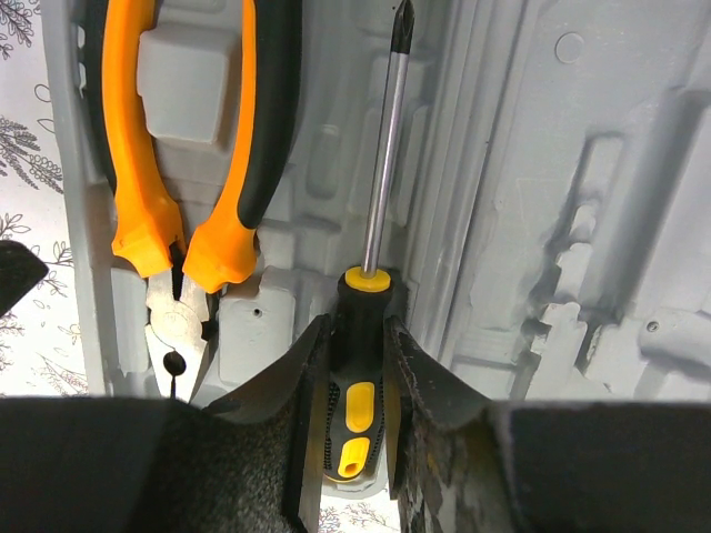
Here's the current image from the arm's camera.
(1) To get the shallow grey plastic tray at pixel column 549, row 230 more centred, should the arm rotate the camera a bit left?
Solution: no
(2) Going sideways from the left border of the picture to the black-and-yellow screwdriver at pixel column 357, row 424, would the path cross the pliers at pixel column 220, row 255's horizontal position?
Solution: yes
(3) In the image, which direction should the black-and-yellow screwdriver at pixel column 357, row 424 be nudged to increase its distance from the pliers at pixel column 220, row 255, left or right?
Solution: right
(4) Bucketing x into two bins where bin 0 is the right half, which does the part of the shallow grey plastic tray at pixel column 549, row 230 fall in, column 0 or column 1?
Solution: column 0
